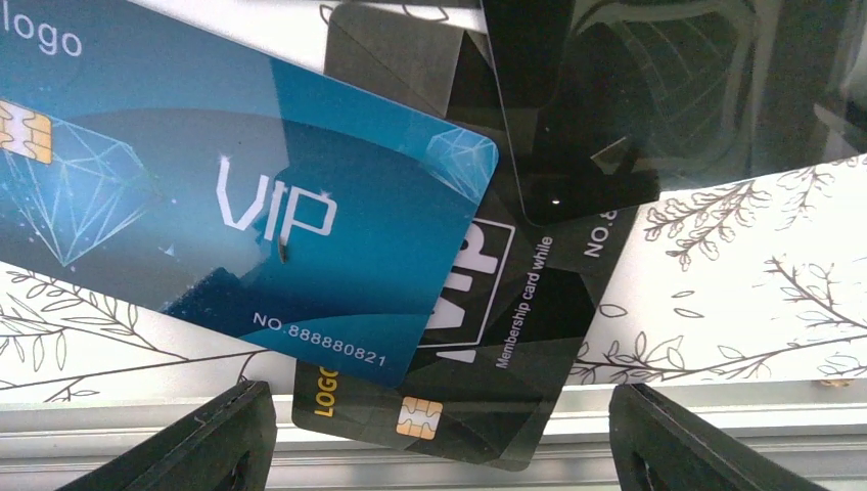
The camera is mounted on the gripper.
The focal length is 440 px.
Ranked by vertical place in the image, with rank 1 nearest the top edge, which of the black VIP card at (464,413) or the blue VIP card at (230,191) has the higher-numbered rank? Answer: the black VIP card
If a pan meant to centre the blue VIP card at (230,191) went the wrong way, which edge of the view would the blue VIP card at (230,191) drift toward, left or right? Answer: left
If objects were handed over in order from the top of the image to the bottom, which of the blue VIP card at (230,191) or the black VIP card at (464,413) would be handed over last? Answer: the black VIP card
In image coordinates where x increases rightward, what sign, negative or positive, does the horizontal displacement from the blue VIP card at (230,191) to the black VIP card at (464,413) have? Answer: positive
